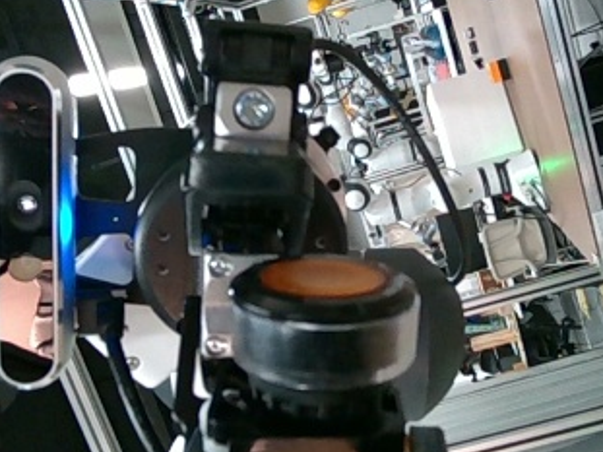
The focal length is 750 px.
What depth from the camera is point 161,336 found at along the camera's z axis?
0.290 m

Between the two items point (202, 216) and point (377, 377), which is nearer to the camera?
point (377, 377)

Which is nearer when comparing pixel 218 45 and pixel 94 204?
pixel 218 45

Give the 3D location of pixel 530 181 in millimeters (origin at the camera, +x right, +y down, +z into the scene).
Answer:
(837, -163, 2674)

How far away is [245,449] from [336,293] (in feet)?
0.108

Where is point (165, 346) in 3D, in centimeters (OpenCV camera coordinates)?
(-5.0, 4.5, 29.0)

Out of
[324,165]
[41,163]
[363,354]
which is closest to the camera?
[363,354]

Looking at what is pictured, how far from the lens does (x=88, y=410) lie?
152.9 centimetres

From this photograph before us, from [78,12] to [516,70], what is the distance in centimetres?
143.6

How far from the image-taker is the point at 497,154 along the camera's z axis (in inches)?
110.84

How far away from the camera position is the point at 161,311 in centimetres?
27.6

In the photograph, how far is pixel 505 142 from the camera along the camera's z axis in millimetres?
2804

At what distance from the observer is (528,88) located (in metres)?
2.442

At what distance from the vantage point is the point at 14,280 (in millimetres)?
270

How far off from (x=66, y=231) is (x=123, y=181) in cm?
3.0

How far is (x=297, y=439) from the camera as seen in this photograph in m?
0.141

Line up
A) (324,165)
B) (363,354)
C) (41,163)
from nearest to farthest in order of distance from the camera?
(363,354) < (41,163) < (324,165)

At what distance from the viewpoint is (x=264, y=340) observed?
0.139m

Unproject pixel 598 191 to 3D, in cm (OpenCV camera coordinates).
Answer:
(83.4, -9.8, 203.7)

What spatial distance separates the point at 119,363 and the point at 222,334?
10.4 centimetres

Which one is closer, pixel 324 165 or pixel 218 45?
pixel 218 45

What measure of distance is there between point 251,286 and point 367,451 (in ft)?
0.125

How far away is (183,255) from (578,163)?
1.947 meters
